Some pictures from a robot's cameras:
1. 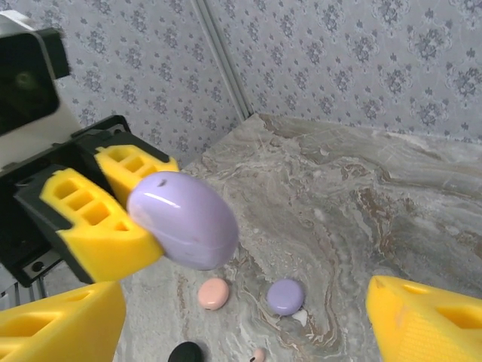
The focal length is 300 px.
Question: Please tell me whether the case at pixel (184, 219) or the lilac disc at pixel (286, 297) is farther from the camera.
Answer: the lilac disc

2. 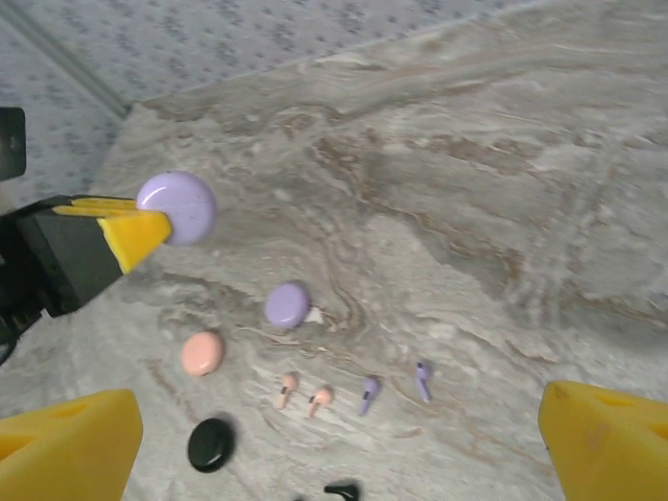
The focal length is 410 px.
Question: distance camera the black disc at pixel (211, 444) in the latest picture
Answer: 39.1 centimetres

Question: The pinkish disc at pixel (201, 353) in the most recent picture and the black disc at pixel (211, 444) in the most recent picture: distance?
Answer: 9.5 centimetres

